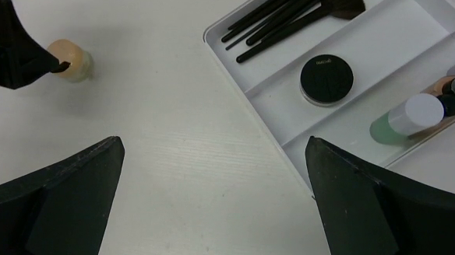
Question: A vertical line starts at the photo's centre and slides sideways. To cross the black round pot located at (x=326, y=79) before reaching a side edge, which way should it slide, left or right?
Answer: right

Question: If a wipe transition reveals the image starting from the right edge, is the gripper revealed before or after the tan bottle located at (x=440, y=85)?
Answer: after

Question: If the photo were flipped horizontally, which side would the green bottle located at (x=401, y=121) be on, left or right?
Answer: left

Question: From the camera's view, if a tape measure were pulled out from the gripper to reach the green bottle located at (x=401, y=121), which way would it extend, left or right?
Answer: right

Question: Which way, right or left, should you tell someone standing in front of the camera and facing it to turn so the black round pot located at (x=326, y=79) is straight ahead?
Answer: left

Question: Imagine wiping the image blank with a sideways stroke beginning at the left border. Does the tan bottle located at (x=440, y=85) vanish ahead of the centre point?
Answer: no

